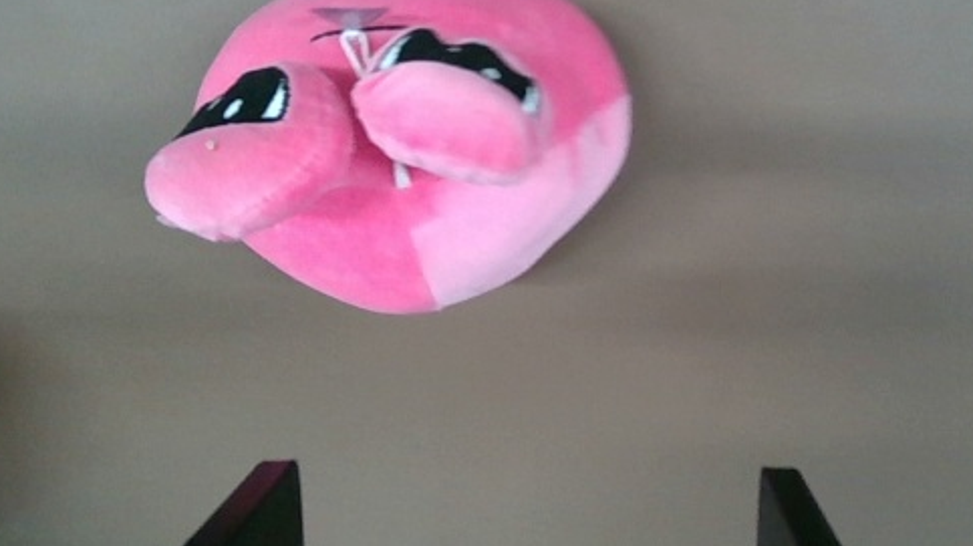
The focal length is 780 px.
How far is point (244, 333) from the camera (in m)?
0.44
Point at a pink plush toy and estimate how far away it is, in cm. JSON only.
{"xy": [407, 127], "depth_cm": 21.3}
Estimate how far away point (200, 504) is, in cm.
46.2
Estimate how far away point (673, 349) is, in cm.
44.6
